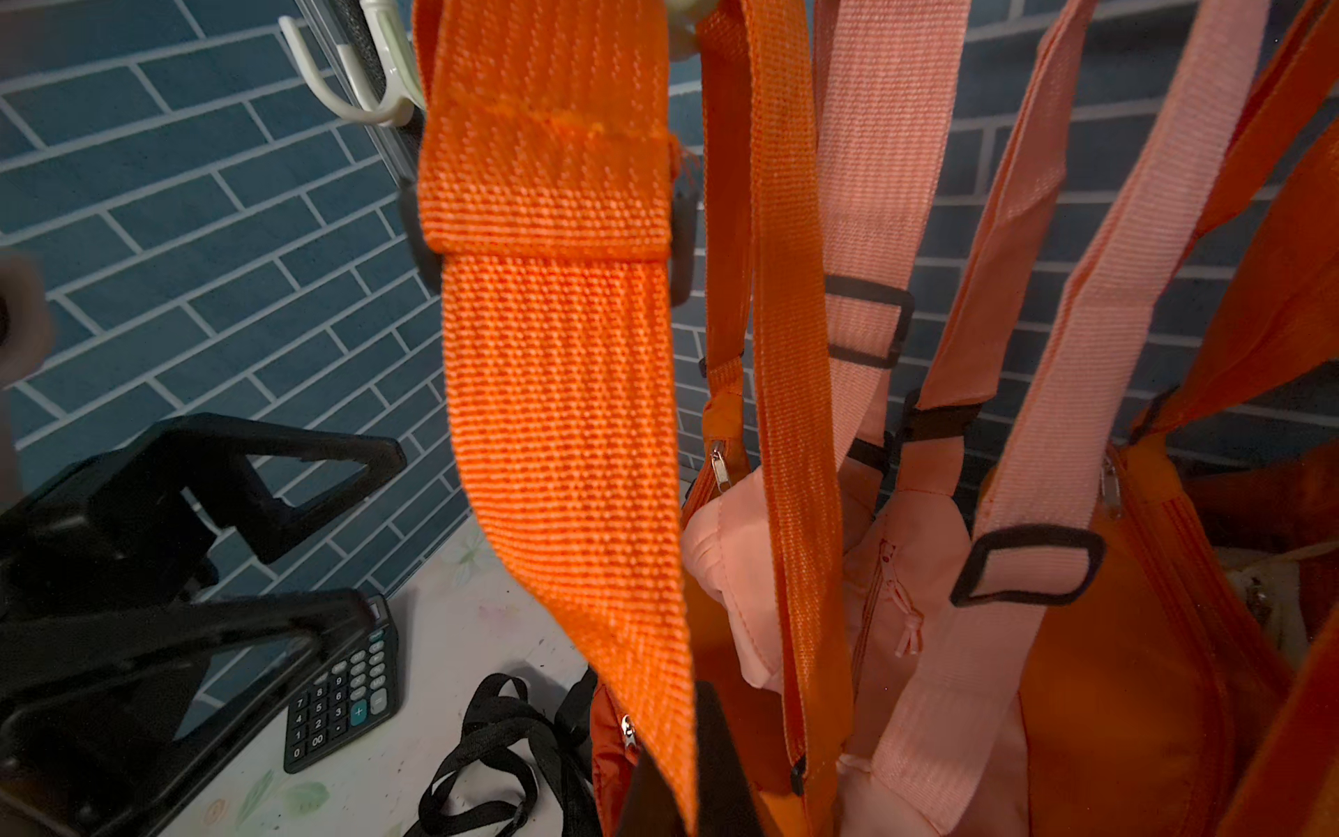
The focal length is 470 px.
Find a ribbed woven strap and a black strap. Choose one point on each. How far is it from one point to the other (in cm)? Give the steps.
Ribbed woven strap: pixel (546, 144), depth ≈ 6.3 cm
Black strap: pixel (504, 719), depth ≈ 43.3 cm
Gap across the image ≈ 31.5 cm
Depth gap = 43.3 − 6.3 = 37.0 cm
Straight-line distance = √(gap across the image² + depth gap²) = √(31.5² + 37.0²) = 48.6 cm
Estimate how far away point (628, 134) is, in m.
0.064
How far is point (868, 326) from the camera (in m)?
0.178
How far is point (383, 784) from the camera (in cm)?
46.5
